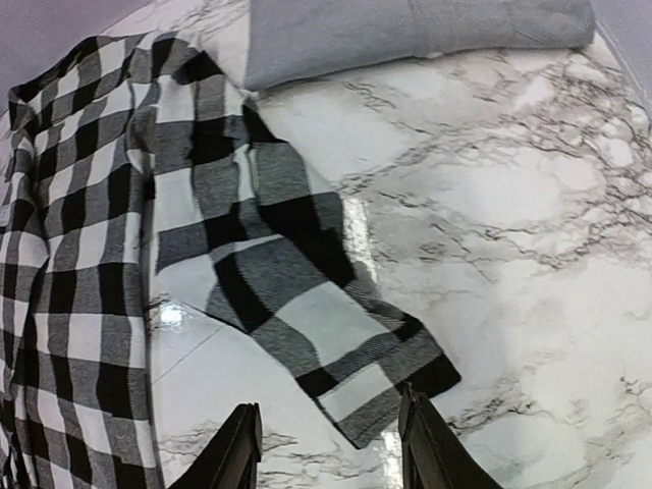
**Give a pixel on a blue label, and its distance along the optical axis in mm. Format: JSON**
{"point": null, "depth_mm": null}

